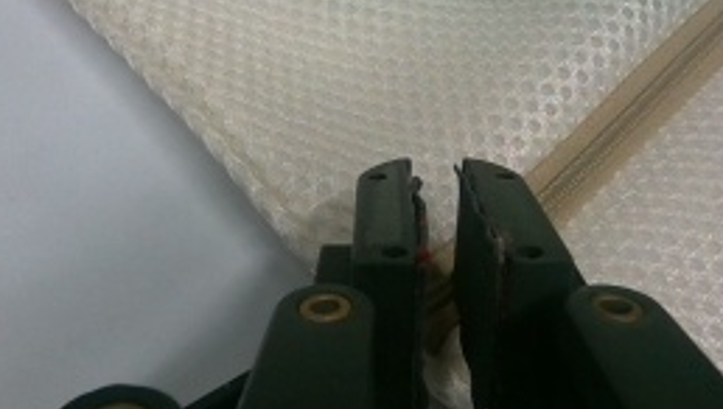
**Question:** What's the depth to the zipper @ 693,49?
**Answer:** 139mm.

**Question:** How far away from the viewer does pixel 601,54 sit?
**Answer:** 123mm.

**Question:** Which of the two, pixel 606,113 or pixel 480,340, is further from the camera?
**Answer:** Pixel 606,113.

